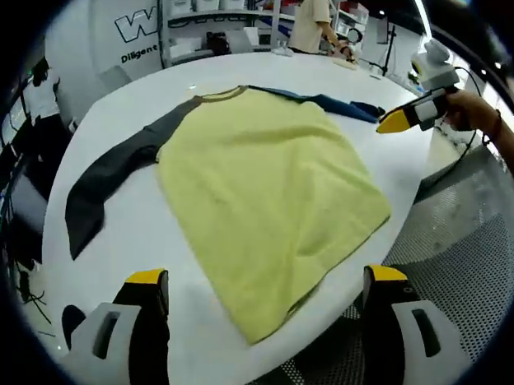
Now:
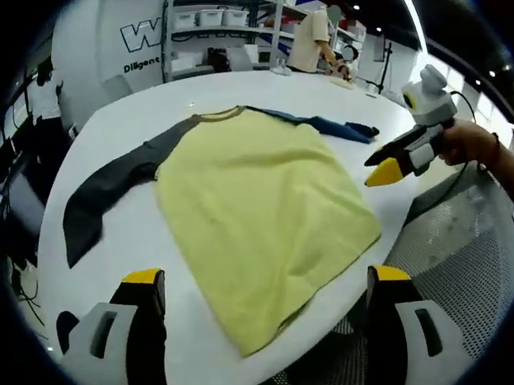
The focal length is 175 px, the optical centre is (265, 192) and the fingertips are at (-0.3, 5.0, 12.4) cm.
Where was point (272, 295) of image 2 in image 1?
[281, 276]
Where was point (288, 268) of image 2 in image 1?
[297, 248]
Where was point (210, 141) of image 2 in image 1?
[212, 121]
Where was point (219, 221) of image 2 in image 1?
[224, 201]
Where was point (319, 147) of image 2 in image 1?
[324, 124]
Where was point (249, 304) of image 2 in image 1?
[256, 287]
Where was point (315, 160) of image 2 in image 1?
[320, 137]
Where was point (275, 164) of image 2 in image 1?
[279, 141]
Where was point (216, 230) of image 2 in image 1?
[220, 210]
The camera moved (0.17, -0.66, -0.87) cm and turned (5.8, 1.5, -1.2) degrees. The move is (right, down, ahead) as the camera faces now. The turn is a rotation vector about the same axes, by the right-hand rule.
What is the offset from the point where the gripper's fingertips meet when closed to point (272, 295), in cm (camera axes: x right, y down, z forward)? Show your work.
Same point in image 1: (281, 276)
Lens distortion: too large to triangulate
Estimated depth ≈ 13.8 cm
Right of the camera ≈ 0.6 cm
Down from the camera ≈ 9.3 cm
From the fingertips = (right, down, depth) − fingertips = (0.6, 9.3, 13.8) − (-0.3, 5.0, 12.4) = (0.9, 4.3, 1.4) cm
Between the fingers? no
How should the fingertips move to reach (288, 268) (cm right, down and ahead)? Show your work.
Same point in image 1: (297, 248)
Lens distortion: small
Without the rotation = (297, 248) rotated by (-5.8, -1.5, 1.2) degrees = (292, 269)
Shift in x = 292 − 288 = 4 px, too small to triangulate
Estimated depth ≈ 15.9 cm
Right of the camera ≈ 2.2 cm
Down from the camera ≈ 7.4 cm
From the fingertips = (right, down, depth) − fingertips = (2.2, 7.4, 15.9) − (-0.3, 5.0, 12.4) = (2.5, 2.4, 3.5) cm
Between the fingers? no
